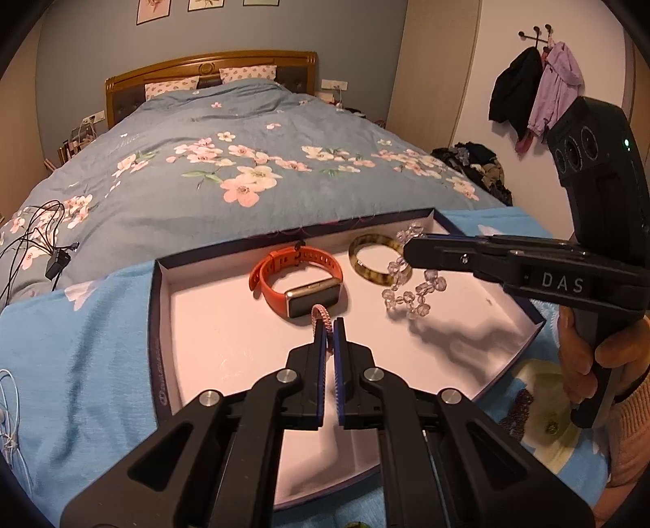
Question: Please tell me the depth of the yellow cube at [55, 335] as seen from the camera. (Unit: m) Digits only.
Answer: yellow cube not visible

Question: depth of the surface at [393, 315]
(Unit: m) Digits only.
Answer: 0.194

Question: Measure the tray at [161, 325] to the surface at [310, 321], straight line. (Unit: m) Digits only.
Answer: 0.111

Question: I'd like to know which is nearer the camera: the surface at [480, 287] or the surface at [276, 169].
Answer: surface at [480, 287]

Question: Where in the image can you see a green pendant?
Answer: not in frame

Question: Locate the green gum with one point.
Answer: no green gum in this image

